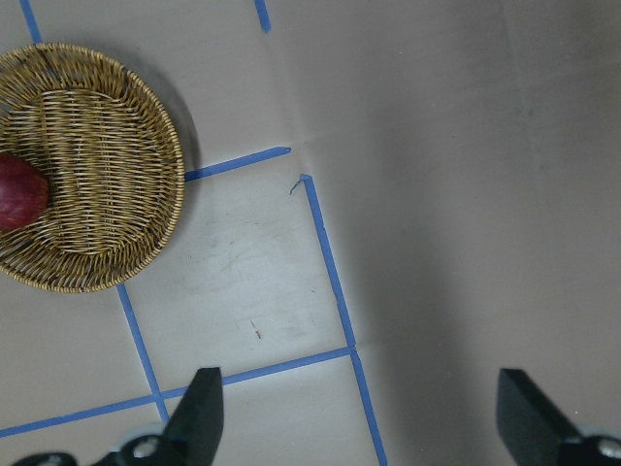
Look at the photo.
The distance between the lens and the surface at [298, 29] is 46 centimeters.
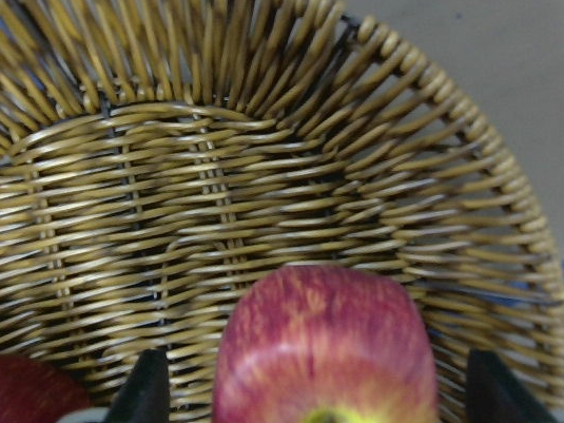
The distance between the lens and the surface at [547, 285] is 15 centimeters.
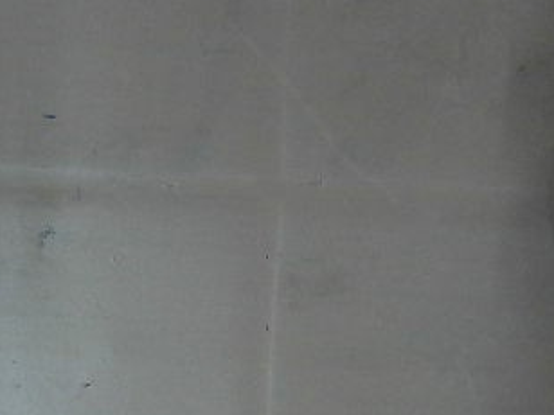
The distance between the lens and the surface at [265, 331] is 43 centimeters.
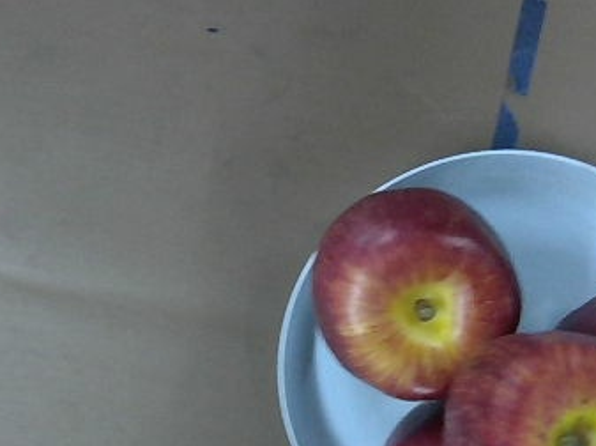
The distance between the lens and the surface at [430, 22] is 34 centimeters.
